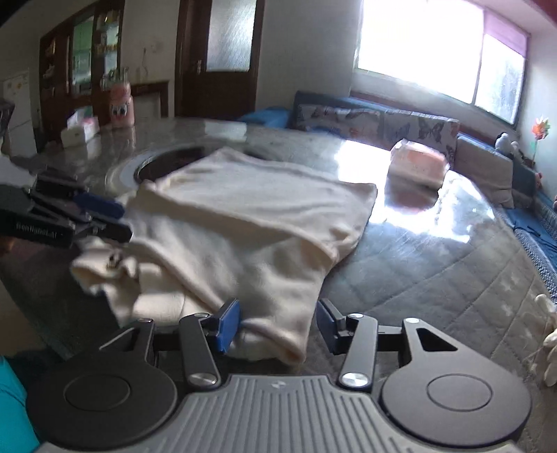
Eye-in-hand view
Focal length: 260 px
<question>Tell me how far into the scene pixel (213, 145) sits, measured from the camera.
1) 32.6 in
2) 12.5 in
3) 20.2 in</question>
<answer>3) 20.2 in</answer>
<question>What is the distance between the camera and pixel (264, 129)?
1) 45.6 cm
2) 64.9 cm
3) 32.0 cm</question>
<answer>2) 64.9 cm</answer>
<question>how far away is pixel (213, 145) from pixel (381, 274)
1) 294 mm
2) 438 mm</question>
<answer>2) 438 mm</answer>
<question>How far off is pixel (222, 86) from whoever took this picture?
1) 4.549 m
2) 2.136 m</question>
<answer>2) 2.136 m</answer>
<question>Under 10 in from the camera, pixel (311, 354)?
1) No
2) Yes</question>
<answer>2) Yes</answer>
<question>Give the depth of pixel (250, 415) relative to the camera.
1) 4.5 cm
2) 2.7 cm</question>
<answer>1) 4.5 cm</answer>
